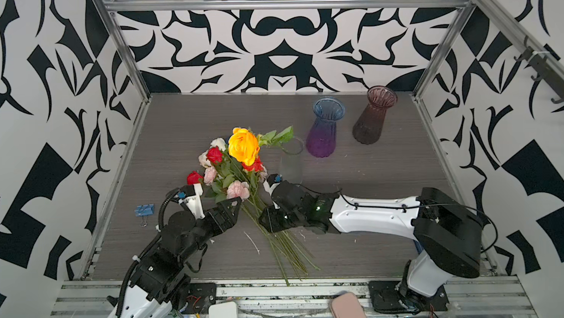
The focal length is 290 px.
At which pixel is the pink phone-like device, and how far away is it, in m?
(346, 308), 0.718 m
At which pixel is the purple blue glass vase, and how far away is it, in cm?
(328, 111), 93.8 cm
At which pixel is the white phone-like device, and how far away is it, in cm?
(223, 317), 67.5 cm
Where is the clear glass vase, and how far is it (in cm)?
(291, 162), 88.5 cm
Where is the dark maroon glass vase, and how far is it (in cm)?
(367, 127), 102.2 cm
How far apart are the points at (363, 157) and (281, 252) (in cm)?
44.9
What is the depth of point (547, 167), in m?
0.694
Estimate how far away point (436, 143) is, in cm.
114.0
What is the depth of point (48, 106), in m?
0.742
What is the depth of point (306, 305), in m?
0.746
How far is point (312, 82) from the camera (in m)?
1.255
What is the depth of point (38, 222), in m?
0.707
